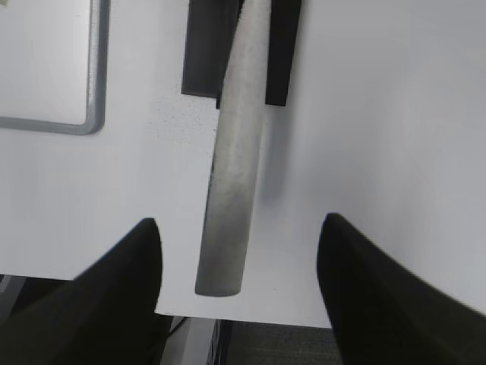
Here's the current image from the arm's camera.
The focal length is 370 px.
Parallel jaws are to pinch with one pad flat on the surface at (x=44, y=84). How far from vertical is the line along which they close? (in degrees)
1°

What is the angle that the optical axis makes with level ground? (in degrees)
74°

